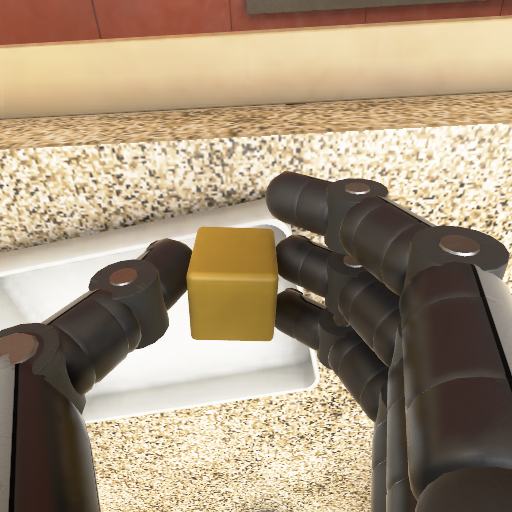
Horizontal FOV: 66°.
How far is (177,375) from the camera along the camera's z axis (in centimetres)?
34.8

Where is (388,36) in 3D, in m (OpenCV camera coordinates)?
(0.095, -0.158, 0.281)

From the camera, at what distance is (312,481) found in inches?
17.92

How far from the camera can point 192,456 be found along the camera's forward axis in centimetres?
42.5

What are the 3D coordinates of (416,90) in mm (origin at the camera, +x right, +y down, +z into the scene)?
(124, -128, 300)

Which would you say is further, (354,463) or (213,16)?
(213,16)

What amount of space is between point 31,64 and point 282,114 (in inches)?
7.47

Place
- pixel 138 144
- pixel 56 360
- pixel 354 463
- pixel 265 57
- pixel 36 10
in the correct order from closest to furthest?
pixel 56 360, pixel 138 144, pixel 265 57, pixel 354 463, pixel 36 10

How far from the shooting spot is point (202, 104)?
0.305 m

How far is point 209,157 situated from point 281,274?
140 millimetres

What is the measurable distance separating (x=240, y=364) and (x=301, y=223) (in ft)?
0.832

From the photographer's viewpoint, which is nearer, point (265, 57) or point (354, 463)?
point (265, 57)

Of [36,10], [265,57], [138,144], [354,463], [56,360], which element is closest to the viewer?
[56,360]

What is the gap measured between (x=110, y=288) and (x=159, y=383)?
0.268 m

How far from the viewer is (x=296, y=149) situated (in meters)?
0.244

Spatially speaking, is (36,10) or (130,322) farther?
(36,10)

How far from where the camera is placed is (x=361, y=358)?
114 mm

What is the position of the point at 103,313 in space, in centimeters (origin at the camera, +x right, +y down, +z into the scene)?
(-3.9, 1.5, 10.0)

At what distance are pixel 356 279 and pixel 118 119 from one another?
250 millimetres

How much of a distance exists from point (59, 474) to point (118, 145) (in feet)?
0.694

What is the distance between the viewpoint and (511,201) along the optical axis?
264 millimetres

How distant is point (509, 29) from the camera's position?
27.9 cm

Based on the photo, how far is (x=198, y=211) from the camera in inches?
10.47
